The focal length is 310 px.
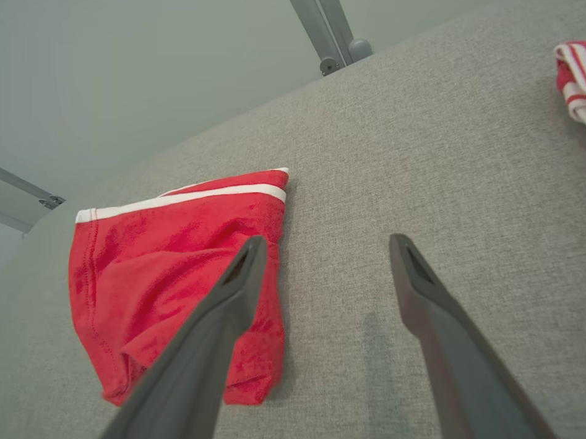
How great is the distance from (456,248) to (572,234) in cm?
5.4

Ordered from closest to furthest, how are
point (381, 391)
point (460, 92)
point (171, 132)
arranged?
point (381, 391) → point (460, 92) → point (171, 132)

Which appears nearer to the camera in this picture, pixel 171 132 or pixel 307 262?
pixel 307 262

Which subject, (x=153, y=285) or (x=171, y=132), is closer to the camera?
(x=153, y=285)

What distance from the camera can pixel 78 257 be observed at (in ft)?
0.805

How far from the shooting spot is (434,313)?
0.242 ft

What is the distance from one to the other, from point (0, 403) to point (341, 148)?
0.451m

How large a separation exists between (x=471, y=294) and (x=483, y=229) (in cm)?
3.8

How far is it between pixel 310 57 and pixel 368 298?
1.816 feet

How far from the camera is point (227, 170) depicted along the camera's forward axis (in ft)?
1.032

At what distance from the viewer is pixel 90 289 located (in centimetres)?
24.0

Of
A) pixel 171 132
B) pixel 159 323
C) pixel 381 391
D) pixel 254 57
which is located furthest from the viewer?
pixel 171 132

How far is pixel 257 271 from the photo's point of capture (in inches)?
3.82

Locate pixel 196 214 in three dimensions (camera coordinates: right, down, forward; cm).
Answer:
(-6.9, -0.3, 22.5)

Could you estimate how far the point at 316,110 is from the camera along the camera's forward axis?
11.78 inches

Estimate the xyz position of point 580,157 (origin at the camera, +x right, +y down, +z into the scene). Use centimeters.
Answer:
(15.7, -3.4, 15.3)

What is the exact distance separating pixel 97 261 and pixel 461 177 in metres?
0.269

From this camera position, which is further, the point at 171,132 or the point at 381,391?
the point at 171,132

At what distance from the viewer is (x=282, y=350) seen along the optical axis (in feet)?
0.581

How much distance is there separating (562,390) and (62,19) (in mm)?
816

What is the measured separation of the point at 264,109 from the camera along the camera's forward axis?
36.6 centimetres

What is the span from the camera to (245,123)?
365 mm

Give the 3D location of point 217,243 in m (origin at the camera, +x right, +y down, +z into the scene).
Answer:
(-0.052, 0.016, 0.214)
